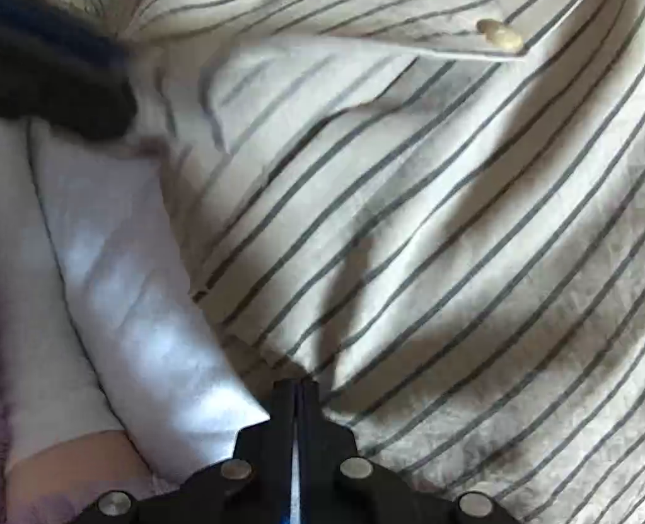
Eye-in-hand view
the spot at <328, 105> vs the spot at <21, 299> closest: the spot at <328, 105>
depth reading for the spot at <383, 403>: 11.2 centimeters
sensor-to-spot at <577, 407> distance: 9.7 centimeters
